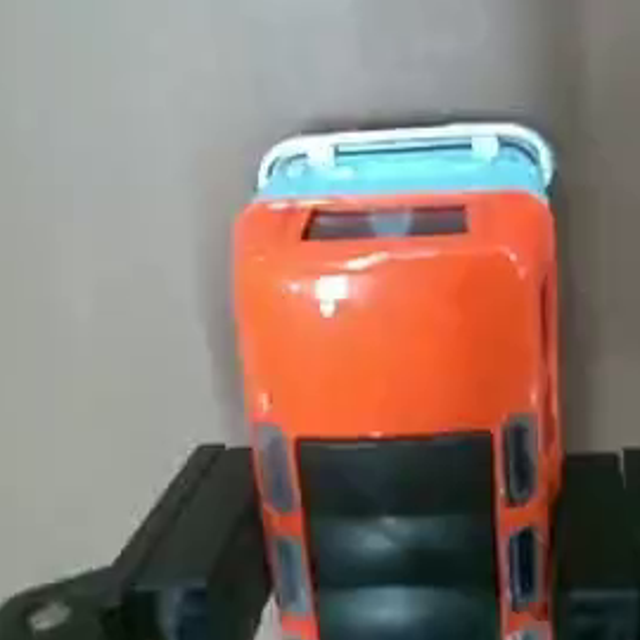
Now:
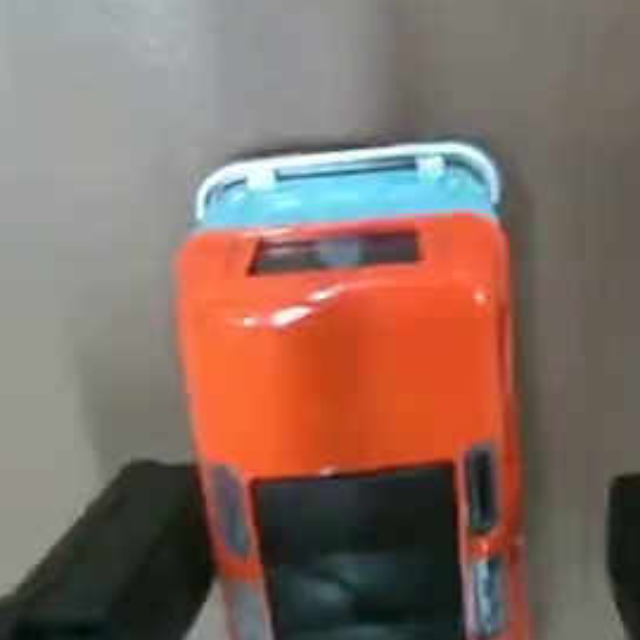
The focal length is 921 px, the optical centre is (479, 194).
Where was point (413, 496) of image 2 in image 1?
moved
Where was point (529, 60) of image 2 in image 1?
out of view
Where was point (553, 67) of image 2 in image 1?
out of view
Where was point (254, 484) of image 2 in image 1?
moved
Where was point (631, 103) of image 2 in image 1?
out of view
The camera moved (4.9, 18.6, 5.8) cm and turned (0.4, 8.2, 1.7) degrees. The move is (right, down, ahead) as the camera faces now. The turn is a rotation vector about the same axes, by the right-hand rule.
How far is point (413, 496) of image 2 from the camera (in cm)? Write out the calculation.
Match in image 1: it moved, so can't triangulate
Estimated depth ≈ 12.5 cm
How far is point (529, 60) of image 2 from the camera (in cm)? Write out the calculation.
Match in image 1: out of view, so can't triangulate
Estimated depth ≈ 16.3 cm
